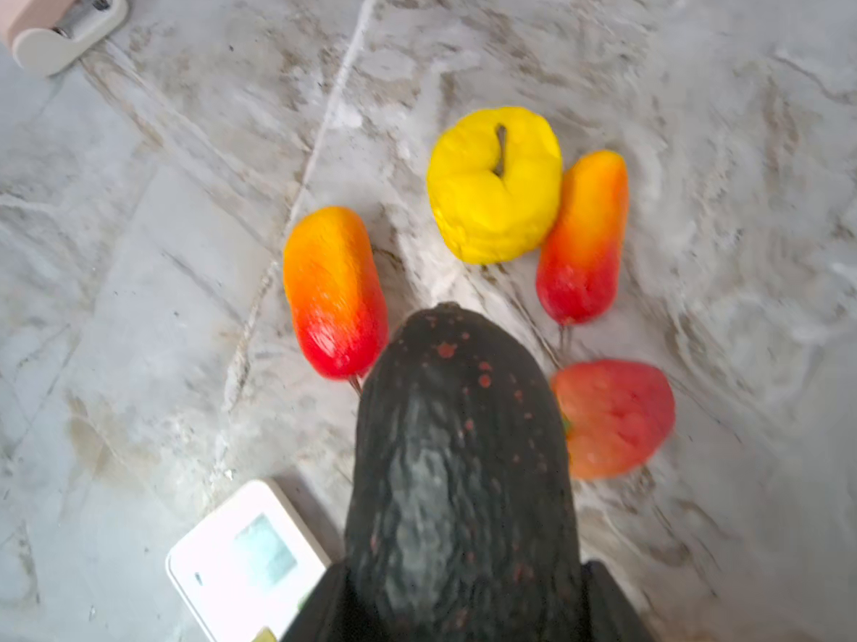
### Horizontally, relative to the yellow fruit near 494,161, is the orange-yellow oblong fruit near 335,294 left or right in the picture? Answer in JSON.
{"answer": "left"}

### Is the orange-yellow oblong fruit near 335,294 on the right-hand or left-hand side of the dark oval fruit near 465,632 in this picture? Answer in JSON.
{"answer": "left"}

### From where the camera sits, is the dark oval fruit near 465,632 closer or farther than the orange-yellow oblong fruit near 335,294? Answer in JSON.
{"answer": "closer"}

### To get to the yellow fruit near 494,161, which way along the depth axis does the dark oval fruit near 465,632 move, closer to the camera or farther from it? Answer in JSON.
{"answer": "farther"}

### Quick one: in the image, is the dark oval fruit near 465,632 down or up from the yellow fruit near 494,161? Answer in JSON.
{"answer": "down"}

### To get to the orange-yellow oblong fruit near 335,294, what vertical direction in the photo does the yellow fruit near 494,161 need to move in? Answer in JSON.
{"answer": "down"}

